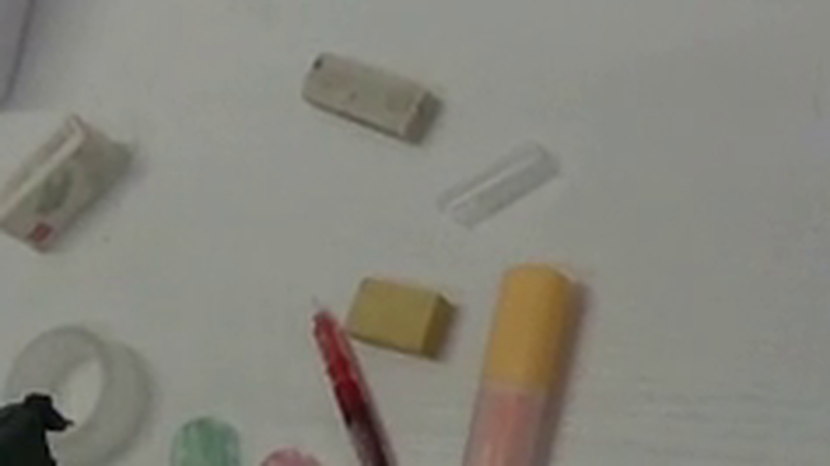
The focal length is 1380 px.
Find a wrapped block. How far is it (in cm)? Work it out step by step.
Pixel: (57, 180)
Edge pixels: (8, 234), (107, 135)
Apparent span = sqrt((107 - 8)^2 + (234 - 135)^2) = 140 px
Real span: about 5.6 cm
Depth = focal length * real span / apparent span = 1380 * 5.6 / 140 = 55.2 cm
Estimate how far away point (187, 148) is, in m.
0.561
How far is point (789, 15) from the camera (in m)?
0.484
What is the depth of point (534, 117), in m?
0.506
